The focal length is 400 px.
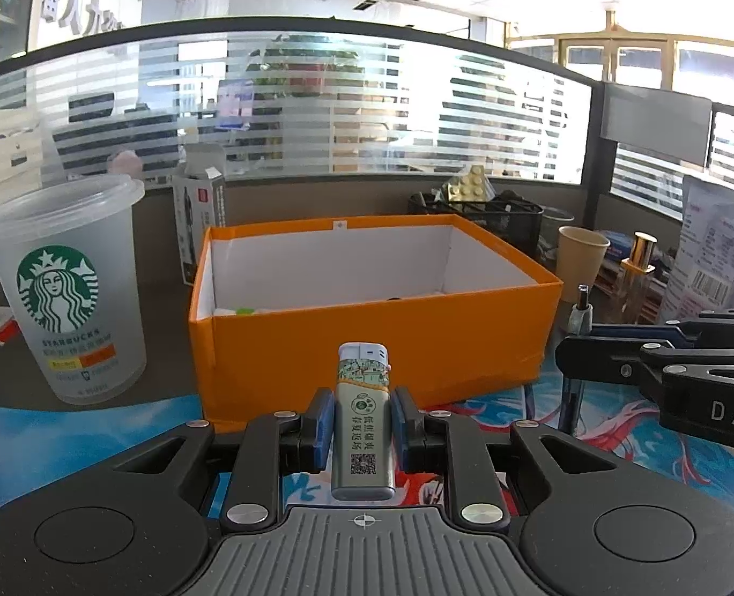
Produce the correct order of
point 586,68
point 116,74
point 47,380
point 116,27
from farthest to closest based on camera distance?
point 586,68 > point 116,27 > point 116,74 > point 47,380

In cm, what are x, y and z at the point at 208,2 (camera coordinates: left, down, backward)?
(187.3, -350.2, -351.2)

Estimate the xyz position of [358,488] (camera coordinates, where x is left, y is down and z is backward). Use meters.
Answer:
(0.002, 0.059, -0.114)

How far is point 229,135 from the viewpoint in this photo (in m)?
0.462

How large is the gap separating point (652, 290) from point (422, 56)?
1.524 ft

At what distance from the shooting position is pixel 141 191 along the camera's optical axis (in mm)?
281

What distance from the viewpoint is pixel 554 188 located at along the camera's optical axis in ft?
2.150

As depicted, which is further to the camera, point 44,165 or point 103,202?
point 44,165

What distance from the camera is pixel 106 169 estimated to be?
0.420 metres

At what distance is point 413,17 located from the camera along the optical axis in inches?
174.03

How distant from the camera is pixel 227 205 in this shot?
49.3cm

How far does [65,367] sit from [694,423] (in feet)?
1.276

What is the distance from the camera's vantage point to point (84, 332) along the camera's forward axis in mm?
256

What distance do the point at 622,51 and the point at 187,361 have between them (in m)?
4.892

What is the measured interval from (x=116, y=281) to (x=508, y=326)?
31.2cm

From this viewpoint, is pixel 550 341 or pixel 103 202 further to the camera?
pixel 550 341

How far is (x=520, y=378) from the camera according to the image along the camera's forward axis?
33.5cm

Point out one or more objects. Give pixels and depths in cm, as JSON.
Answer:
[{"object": "grey lighter", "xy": [364, 434], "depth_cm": 13.3}, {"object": "open orange box", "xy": [437, 350], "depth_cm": 28.4}, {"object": "pouch", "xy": [709, 257], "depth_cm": 30.2}]
